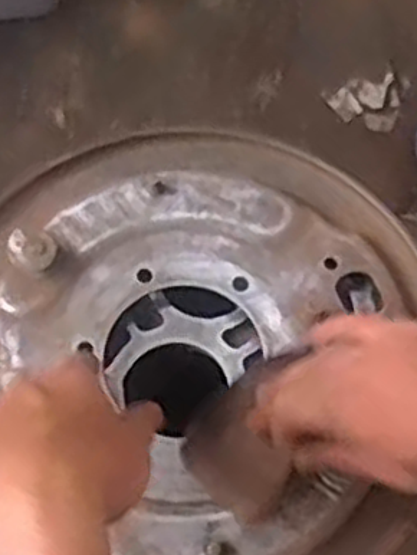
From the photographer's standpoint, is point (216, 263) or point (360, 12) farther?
point (360, 12)

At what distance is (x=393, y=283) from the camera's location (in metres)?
0.572

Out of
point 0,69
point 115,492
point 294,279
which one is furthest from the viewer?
point 0,69

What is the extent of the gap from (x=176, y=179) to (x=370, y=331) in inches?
6.46

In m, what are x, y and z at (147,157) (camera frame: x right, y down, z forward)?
(-0.040, -0.077, 0.612)

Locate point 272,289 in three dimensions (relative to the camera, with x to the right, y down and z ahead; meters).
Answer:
(0.037, 0.007, 0.563)

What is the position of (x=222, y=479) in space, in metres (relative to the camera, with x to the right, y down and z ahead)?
(0.007, 0.109, 0.515)

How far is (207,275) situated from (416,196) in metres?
0.401

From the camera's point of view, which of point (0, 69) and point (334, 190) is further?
point (0, 69)

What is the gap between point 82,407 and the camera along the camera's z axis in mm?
352

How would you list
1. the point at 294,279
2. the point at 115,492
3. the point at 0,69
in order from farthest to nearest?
1. the point at 0,69
2. the point at 294,279
3. the point at 115,492

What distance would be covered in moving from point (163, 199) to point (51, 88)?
395mm

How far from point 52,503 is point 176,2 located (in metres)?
0.775

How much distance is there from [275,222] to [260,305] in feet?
0.177

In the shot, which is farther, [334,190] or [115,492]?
[334,190]

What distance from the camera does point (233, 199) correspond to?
58.3cm

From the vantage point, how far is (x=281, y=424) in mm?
474

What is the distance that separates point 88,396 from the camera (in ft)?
1.192

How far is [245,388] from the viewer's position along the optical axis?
53.3 centimetres

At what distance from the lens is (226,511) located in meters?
0.510

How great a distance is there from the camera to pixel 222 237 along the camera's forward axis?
0.575 meters

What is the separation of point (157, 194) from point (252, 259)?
0.233ft

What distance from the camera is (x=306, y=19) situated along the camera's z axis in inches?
39.16
